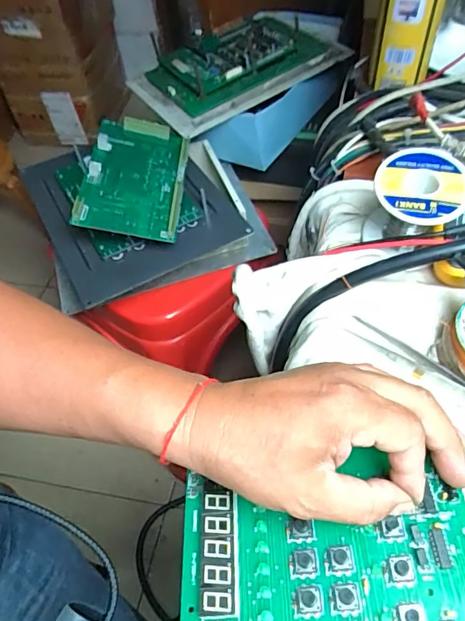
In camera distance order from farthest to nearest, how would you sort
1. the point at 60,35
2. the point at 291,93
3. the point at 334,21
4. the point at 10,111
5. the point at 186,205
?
1. the point at 10,111
2. the point at 60,35
3. the point at 334,21
4. the point at 291,93
5. the point at 186,205

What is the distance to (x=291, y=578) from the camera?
24.3 cm

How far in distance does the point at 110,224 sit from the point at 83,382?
0.329 meters

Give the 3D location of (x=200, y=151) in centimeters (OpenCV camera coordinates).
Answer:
(-4.7, -23.9, 72.3)

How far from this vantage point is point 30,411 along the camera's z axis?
0.266 metres

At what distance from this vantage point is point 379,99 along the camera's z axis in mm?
491

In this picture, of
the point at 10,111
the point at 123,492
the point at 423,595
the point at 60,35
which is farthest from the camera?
the point at 10,111

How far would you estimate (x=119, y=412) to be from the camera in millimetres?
252

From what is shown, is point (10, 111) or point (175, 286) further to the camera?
point (10, 111)

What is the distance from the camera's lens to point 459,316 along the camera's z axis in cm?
29.7

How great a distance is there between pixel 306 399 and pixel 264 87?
2.022 feet

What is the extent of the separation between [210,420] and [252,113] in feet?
1.855

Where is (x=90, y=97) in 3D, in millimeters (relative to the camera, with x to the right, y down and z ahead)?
(-412, -617, 1411)

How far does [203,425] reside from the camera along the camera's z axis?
0.785ft

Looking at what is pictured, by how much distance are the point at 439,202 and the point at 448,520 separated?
7.98 inches

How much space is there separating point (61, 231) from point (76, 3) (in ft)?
3.428

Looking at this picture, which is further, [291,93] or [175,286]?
[291,93]

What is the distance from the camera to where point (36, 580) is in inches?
14.12

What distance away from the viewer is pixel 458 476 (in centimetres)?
24.5

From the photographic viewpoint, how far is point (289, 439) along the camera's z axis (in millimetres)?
220

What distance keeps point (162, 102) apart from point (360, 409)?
0.660 m

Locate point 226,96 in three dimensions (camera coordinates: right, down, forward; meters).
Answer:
(-0.008, -0.313, 0.704)
